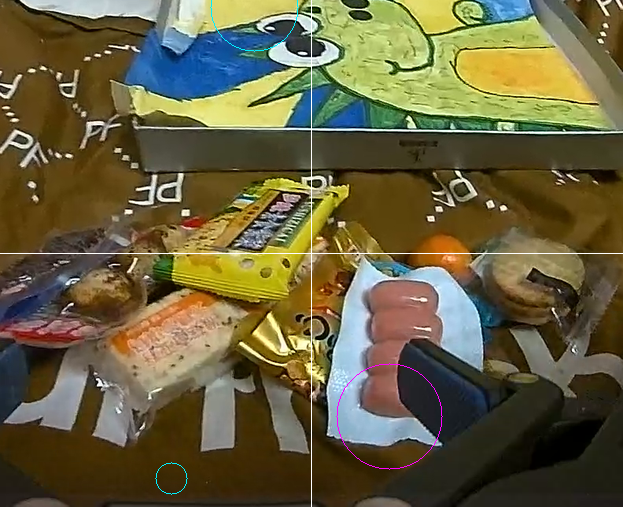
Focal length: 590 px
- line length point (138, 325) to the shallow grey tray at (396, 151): 18.7 cm
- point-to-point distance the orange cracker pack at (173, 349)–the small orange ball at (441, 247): 14.4 cm
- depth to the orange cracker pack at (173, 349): 21.9 cm
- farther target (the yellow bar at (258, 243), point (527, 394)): the yellow bar at (258, 243)
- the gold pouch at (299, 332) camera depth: 23.7 cm
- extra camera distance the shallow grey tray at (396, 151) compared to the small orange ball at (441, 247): 4.6 cm
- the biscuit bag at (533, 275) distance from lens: 26.2 cm
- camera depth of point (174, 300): 23.5 cm
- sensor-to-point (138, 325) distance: 22.0 cm
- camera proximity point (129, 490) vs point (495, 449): point (495, 449)
